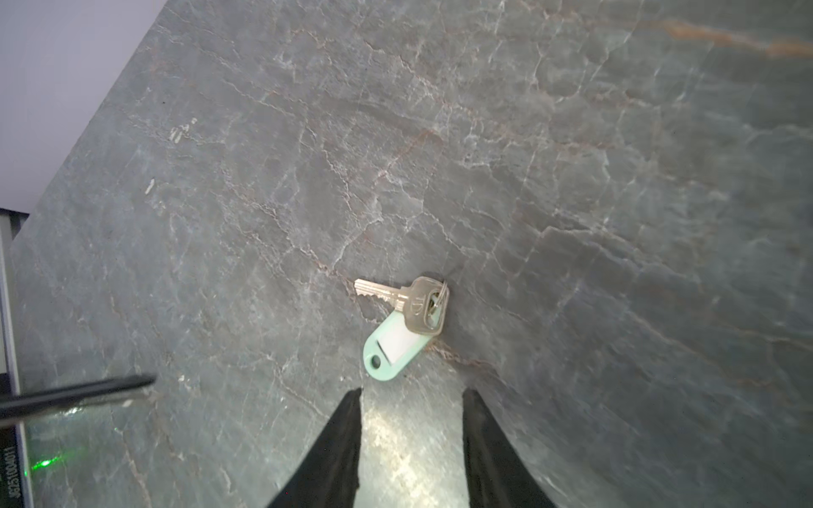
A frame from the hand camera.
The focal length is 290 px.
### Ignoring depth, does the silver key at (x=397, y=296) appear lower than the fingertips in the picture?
no

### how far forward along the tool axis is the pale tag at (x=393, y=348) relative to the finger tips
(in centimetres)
about 4.2 cm

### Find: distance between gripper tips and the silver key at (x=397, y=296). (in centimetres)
about 5.5 cm

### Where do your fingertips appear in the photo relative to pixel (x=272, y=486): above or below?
above

